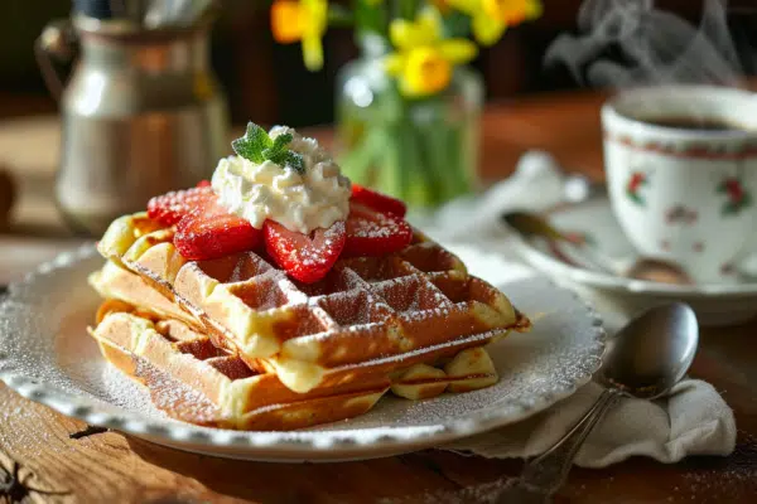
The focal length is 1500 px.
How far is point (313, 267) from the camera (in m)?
0.524
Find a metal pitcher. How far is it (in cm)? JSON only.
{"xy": [131, 114], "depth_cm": 70.8}
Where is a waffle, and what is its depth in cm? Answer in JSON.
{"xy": [322, 311], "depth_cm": 51.3}
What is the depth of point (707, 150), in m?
0.640
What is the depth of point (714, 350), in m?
0.598
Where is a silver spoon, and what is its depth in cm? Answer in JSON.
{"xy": [598, 257], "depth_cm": 68.8}
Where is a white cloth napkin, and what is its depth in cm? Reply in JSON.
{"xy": [622, 421], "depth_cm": 52.5}
